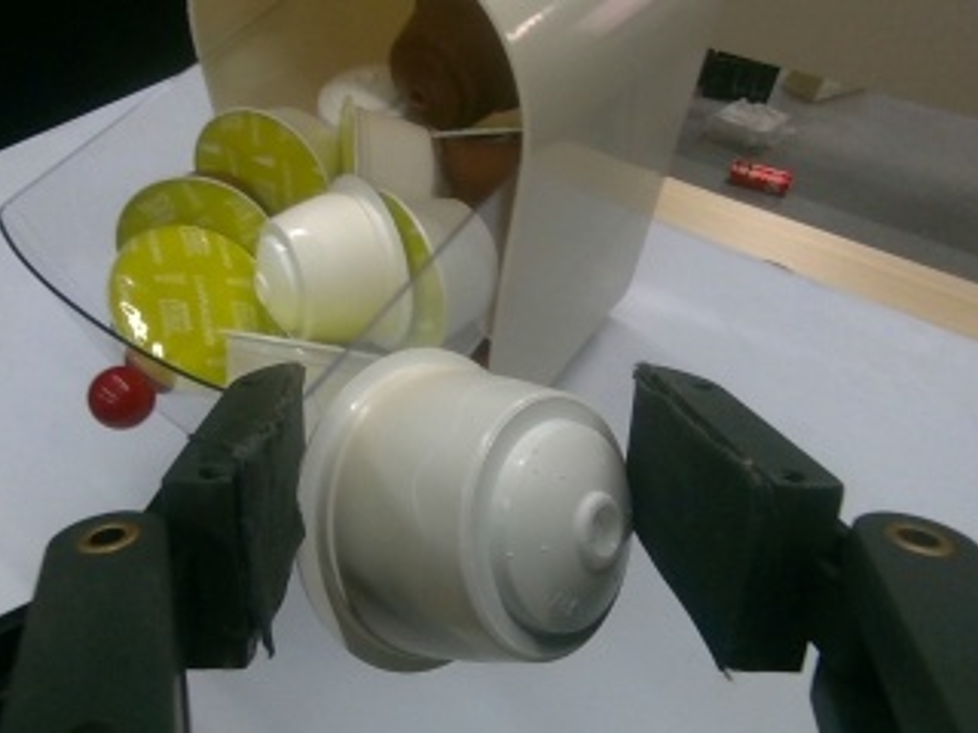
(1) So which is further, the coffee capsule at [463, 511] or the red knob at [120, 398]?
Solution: Comparing how far the coffee capsule at [463, 511] and the red knob at [120, 398] are from the camera, the farther is the red knob.
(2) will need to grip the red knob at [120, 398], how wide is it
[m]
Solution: The span of the red knob at [120, 398] from edge to edge is 0.016 metres.
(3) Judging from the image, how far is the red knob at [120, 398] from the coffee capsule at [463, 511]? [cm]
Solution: The real-world distance between the red knob at [120, 398] and the coffee capsule at [463, 511] is approximately 12.8 centimetres.
